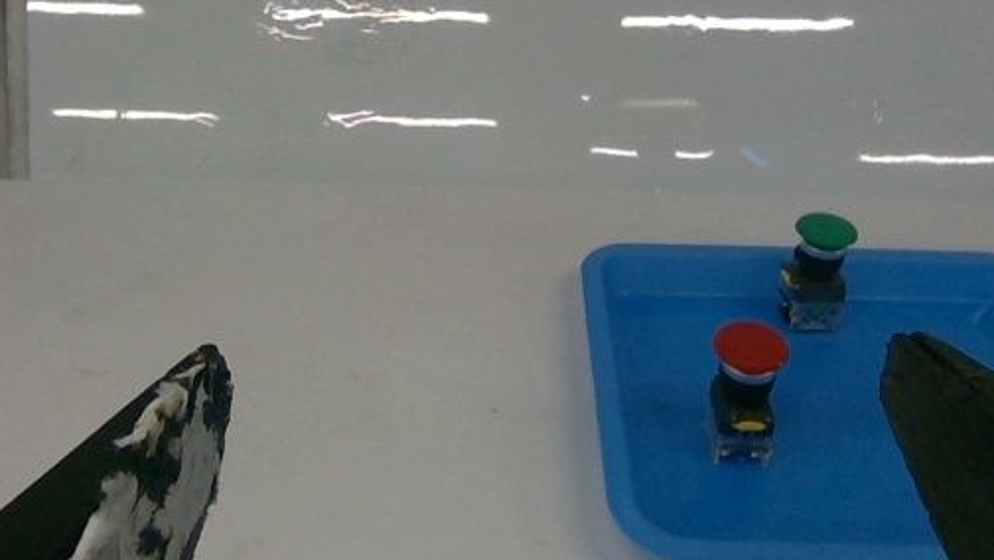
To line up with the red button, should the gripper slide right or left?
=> right
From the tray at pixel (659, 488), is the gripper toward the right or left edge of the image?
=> left
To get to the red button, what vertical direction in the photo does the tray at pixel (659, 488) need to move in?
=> up
